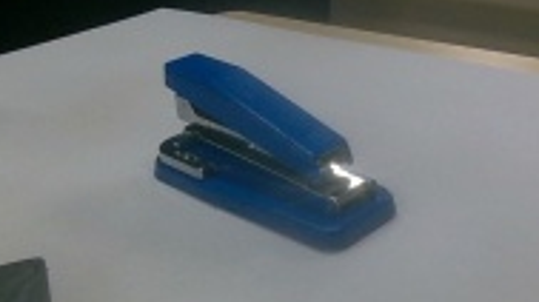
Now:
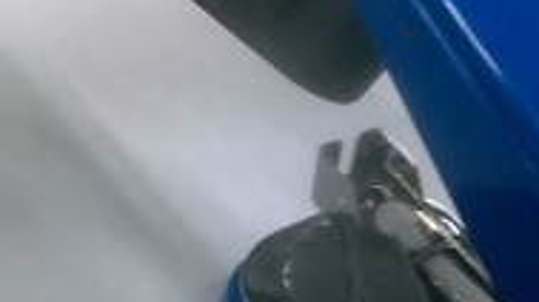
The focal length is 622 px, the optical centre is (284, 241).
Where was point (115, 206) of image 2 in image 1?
[101, 161]
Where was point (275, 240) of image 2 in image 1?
[169, 139]
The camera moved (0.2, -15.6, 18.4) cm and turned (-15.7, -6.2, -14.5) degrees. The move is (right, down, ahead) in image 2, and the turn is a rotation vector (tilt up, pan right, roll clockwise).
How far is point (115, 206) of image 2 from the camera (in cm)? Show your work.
Match in image 1: (101, 161)
Lens distortion: small
Without the rotation = (101, 161) rotated by (15.7, 6.2, 14.5) degrees = (209, -56)
Disparity in y = -56 - 206 = -262 px
Pixels from centre = -56 - 241 = -297 px
Depth = (focal length × move down - pixels from centre × move ahead) / disparity = (622 × (-15.6) - (-297) × 18.4) / (-262) = (-9703.2 - (-5464.8)) / (-262) = -4238.4 / (-262) = 16.2 cm
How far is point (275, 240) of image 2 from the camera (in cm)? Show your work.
Match in image 1: (169, 139)
Lens distortion: small
Without the rotation = (169, 139) rotated by (15.7, 6.2, 14.5) degrees = (284, -65)
Disparity in y = -65 - 240 = -305 px
Pixels from centre = -65 - 241 = -306 px
Depth = (focal length × move down - pixels from centre × move ahead) / disparity = (622 × (-15.6) - (-306) × 18.4) / (-305) = (-9703.2 - (-5630.4)) / (-305) = -4072.8 / (-305) = 13.4 cm
